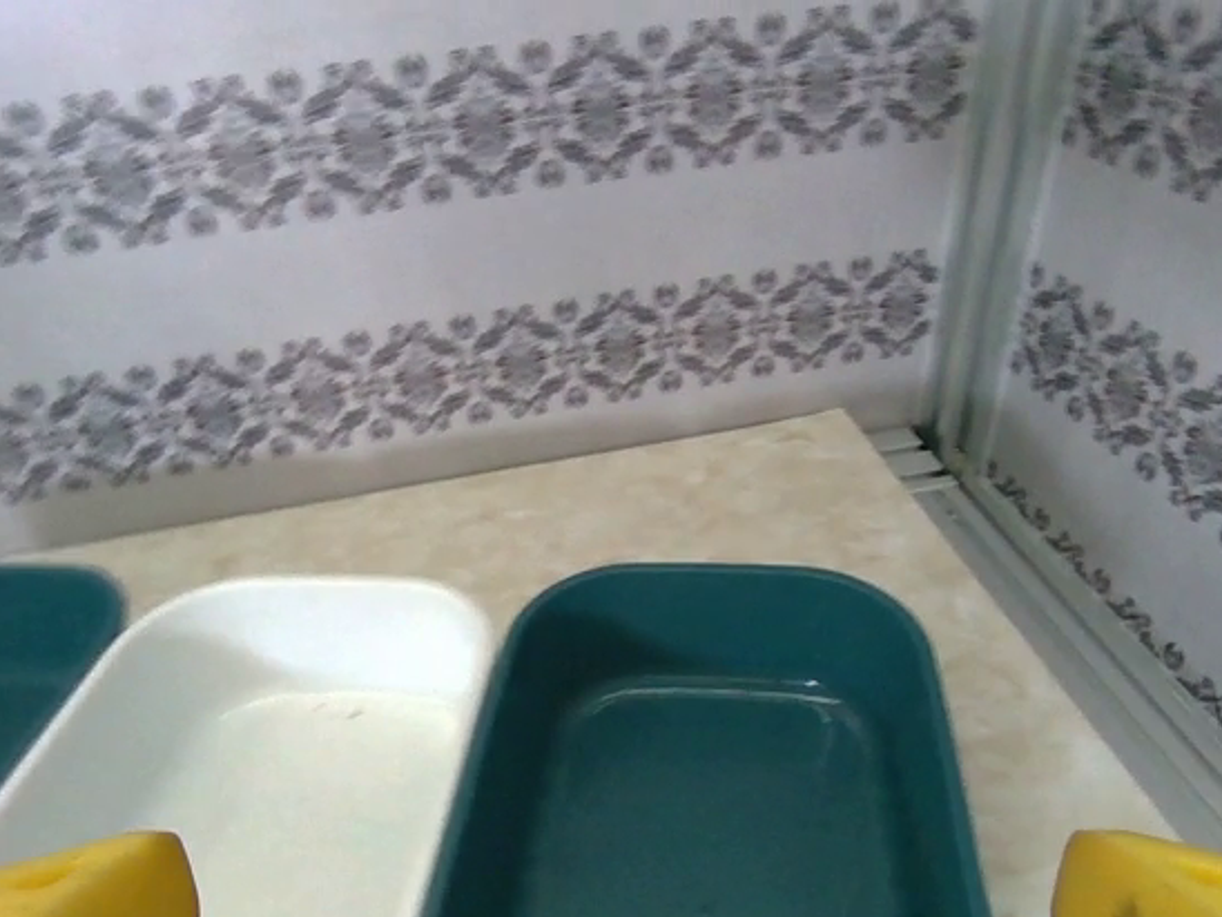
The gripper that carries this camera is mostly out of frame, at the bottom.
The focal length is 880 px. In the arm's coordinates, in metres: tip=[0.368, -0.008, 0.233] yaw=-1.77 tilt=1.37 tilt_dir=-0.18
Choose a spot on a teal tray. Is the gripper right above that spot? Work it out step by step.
Teal tray: pixel (705, 864)
Where the gripper would land: below the image
Error right in the image ≈ 0.013 m
Error up in the image ≈ 0.138 m
Image right, in the arm's axes = (cos(yaw), sin(yaw)) = (cos(-1.77), sin(-1.77)) = (-0.198, -0.980)
Image up, in the arm's axes = (-sin(yaw), cos(yaw)) = (0.980, -0.198)
Move = error right × image right + error up × image up = 0.013 × (-0.198, -0.980) + 0.138 × (0.980, -0.198) = (0.133, -0.040) m
Goal = tip + move = (0.368, -0.008) + (0.133, -0.040) = (0.501, -0.048) m
Distance to move = √(0.133² + (-0.040)²) = 0.139 m
Lined up (within 0.02 m)? 0.139 ≥ 0.02, so no
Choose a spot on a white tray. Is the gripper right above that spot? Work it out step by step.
White tray: pixel (279, 724)
Where the gripper would land: below the image
Error right in the image ≈ -0.177 m
Error up in the image ≈ 0.219 m
Image right, in the arm's axes = (cos(yaw), sin(yaw)) = (cos(-1.77), sin(-1.77)) = (-0.198, -0.980)
Image up, in the arm's axes = (-sin(yaw), cos(yaw)) = (0.980, -0.198)
Move = error right × image right + error up × image up = -0.177 × (-0.198, -0.980) + 0.219 × (0.980, -0.198) = (0.250, 0.130) m
Goal = tip + move = (0.368, -0.008) + (0.250, 0.130) = (0.618, 0.122) m
Distance to move = √(0.250² + 0.130²) = 0.282 m
Lined up (within 0.02 m)? 0.282 ≥ 0.02, so no
